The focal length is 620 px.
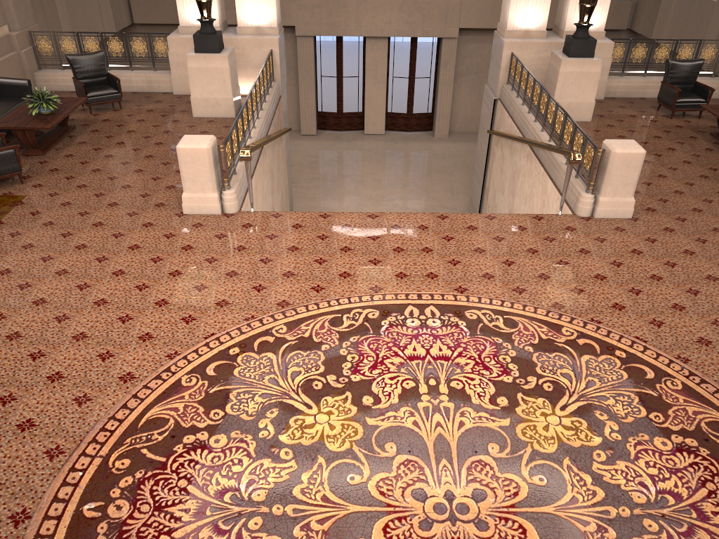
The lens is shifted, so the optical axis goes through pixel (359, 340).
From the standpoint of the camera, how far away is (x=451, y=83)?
17630 millimetres

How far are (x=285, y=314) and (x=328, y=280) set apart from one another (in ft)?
2.29

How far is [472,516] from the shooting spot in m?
3.88

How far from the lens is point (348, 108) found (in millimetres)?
18459

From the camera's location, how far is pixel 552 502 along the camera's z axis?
157 inches

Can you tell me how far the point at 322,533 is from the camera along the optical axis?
377 cm

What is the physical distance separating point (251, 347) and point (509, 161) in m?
7.00

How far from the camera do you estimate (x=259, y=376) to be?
16.2ft

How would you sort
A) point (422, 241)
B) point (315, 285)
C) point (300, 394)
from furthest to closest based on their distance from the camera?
point (422, 241), point (315, 285), point (300, 394)

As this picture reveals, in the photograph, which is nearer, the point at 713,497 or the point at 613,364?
the point at 713,497

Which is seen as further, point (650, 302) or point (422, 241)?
point (422, 241)

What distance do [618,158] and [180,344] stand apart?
5170mm

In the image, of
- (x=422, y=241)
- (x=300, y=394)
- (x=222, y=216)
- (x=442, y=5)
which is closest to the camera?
(x=300, y=394)

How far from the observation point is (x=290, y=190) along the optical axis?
13118 millimetres

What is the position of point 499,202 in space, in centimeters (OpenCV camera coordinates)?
(253, -250, 1118)

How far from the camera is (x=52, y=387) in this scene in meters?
4.80

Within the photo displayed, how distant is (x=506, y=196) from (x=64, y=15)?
32.9ft

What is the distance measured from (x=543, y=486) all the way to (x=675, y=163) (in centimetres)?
676

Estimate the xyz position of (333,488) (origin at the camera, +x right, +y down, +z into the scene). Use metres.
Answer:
(-0.17, 0.97, 4.05)

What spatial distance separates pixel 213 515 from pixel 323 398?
1270mm

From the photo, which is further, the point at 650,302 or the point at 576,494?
the point at 650,302

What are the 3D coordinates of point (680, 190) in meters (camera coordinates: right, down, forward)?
(4.17, -1.95, 8.04)

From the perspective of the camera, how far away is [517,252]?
21.8 feet
